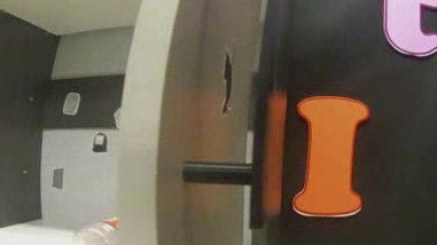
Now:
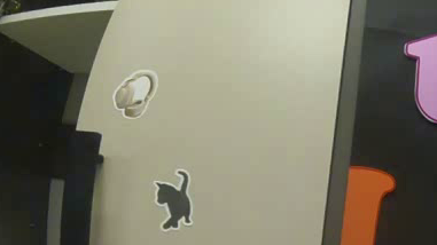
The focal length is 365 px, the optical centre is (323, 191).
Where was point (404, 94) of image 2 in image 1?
[373, 29]
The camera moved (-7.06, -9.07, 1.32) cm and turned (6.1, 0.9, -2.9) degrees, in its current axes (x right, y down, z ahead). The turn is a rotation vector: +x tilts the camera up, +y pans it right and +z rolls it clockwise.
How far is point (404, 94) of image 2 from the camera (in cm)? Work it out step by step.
Match in image 1: (373, 29)
Lens distortion: too large to triangulate
Depth ≈ 89.2 cm
